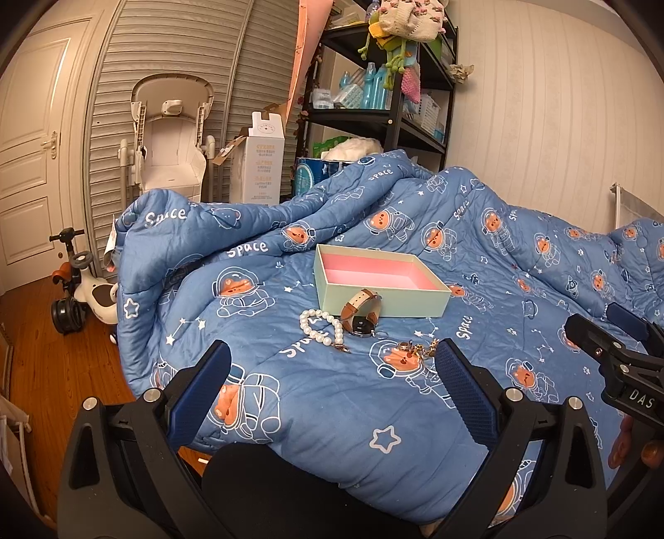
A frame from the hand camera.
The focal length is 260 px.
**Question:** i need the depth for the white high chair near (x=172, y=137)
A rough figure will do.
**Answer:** About 105 centimetres

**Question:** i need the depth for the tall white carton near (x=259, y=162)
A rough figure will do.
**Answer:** About 66 centimetres

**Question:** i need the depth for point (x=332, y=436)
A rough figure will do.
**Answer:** About 18 centimetres

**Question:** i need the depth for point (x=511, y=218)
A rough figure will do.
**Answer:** About 61 centimetres

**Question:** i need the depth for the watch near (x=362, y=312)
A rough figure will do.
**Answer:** About 32 centimetres

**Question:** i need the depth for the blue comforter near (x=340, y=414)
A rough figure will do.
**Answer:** About 19 centimetres

